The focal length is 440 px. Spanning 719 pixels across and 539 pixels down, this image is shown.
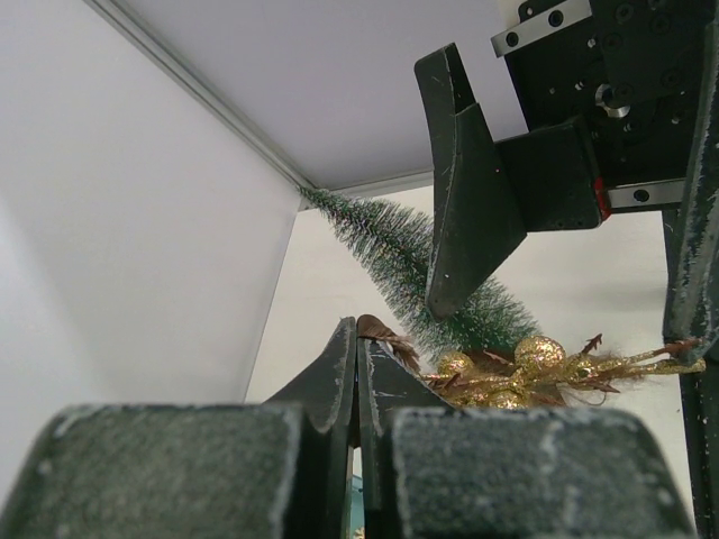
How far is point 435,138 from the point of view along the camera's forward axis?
0.687ft

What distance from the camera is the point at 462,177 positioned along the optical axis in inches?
7.77

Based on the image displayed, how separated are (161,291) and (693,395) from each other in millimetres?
774

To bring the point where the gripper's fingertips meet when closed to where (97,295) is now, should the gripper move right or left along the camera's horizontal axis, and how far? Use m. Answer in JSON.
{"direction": "left", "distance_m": 0.403}

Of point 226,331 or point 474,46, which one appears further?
point 226,331

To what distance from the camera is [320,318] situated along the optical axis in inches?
33.34

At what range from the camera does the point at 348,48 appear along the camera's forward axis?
27.77 inches

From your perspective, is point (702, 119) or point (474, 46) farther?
point (474, 46)

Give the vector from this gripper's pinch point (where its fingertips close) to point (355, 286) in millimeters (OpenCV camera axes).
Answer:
(-13, 9, 684)

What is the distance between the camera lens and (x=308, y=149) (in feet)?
3.156

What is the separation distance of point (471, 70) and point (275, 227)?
52.1cm

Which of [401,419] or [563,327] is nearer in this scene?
[401,419]

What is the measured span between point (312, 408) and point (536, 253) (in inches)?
25.85

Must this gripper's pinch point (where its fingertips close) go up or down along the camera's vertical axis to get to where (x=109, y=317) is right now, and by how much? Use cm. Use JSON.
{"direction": "down", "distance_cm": 5.1}

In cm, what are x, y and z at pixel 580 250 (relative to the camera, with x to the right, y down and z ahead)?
(31.5, -3.2, 63.5)

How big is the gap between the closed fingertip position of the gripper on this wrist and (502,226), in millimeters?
106

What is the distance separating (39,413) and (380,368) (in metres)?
0.688

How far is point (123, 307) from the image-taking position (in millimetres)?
696

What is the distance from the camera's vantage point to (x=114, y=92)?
0.703m

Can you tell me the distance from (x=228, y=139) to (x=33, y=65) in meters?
0.339

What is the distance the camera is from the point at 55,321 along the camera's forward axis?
2.018 ft

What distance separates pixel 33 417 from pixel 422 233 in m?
0.581

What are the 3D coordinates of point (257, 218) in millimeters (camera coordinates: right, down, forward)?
(-227, -117, 946)

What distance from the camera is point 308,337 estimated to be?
0.841 metres

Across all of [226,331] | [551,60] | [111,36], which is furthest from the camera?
[226,331]

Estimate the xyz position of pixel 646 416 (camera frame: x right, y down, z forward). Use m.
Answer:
(0.331, 0.168, 0.508)

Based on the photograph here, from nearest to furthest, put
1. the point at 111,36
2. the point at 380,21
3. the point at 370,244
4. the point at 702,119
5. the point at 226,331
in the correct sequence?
the point at 702,119, the point at 370,244, the point at 380,21, the point at 111,36, the point at 226,331
